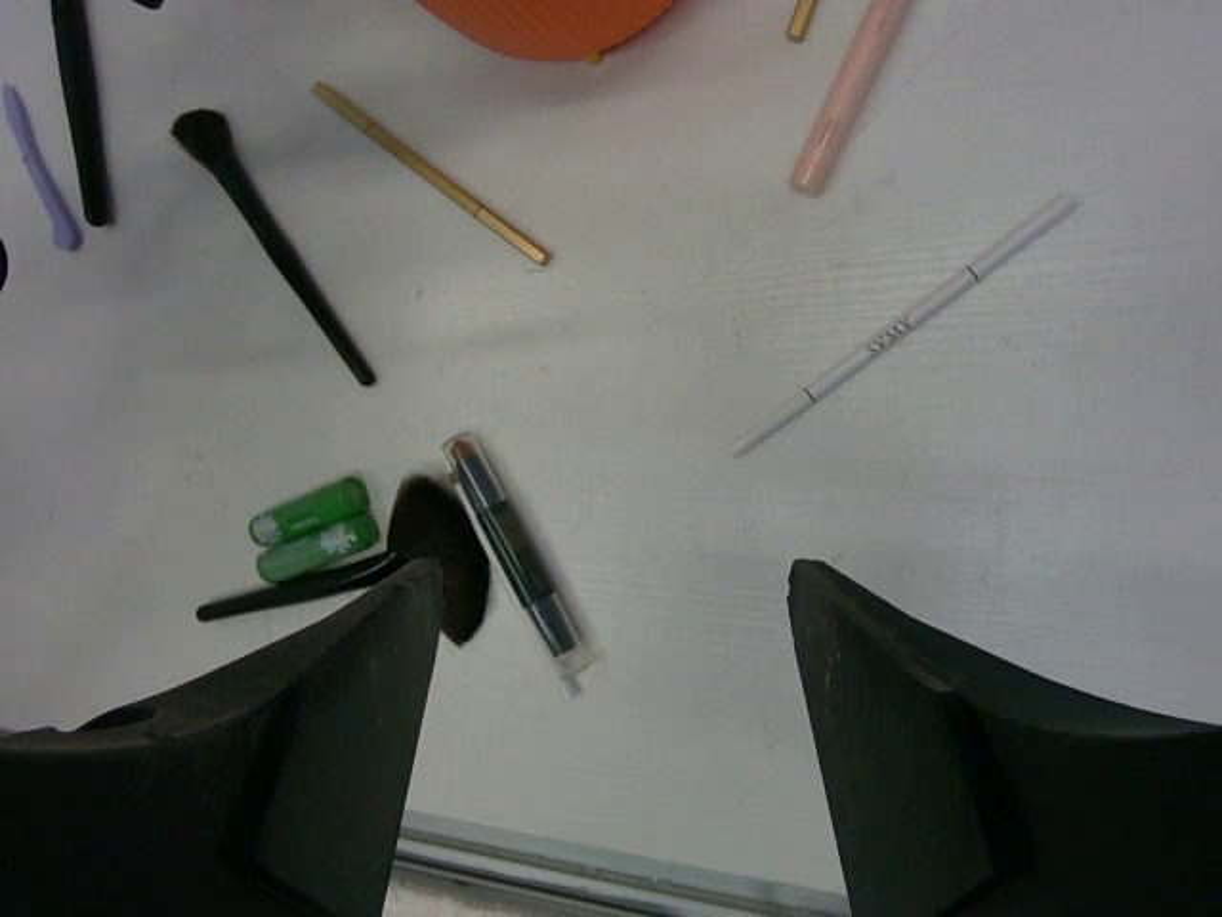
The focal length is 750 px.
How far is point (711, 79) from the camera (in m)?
0.302
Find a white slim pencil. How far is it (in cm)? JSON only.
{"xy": [1054, 211], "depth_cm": 26.6}
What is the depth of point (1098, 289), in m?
0.264
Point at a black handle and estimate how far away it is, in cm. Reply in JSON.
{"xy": [73, 65], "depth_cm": 40.7}
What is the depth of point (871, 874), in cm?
10.2
